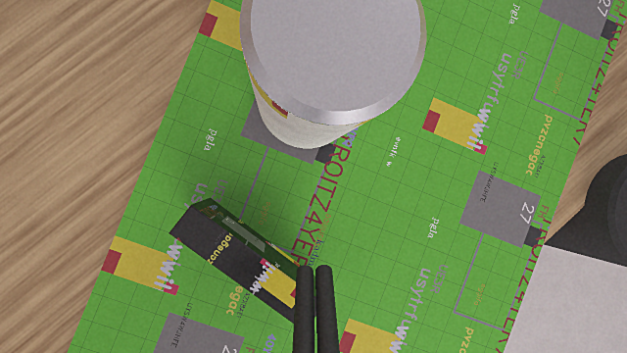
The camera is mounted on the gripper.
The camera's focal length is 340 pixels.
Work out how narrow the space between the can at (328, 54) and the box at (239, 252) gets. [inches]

approx. 2 inches

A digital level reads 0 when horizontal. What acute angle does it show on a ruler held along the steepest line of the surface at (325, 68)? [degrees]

approx. 0°

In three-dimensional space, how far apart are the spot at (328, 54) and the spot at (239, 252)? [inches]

approx. 4 inches

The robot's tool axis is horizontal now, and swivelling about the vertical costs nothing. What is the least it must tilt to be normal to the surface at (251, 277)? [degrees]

approx. 90°

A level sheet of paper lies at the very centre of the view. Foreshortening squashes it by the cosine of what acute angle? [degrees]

approx. 6°

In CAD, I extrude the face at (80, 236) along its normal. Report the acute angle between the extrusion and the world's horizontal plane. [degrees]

approx. 90°

